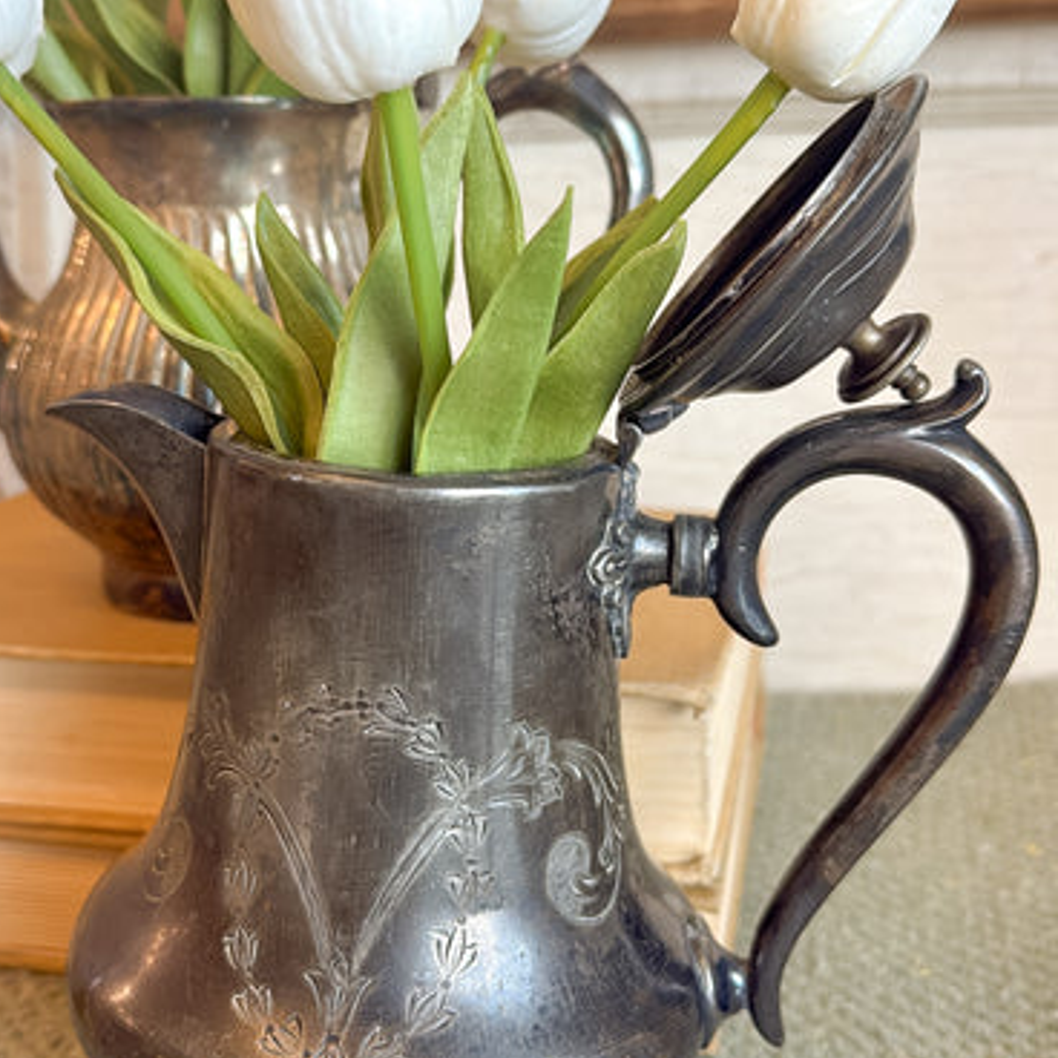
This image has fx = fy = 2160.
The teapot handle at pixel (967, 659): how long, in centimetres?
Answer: It measures roughly 12.3 cm.
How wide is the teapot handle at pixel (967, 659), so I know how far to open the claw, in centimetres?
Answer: I'd estimate 5.4 cm.
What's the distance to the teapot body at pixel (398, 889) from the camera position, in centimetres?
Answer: It's 36.0 cm away.
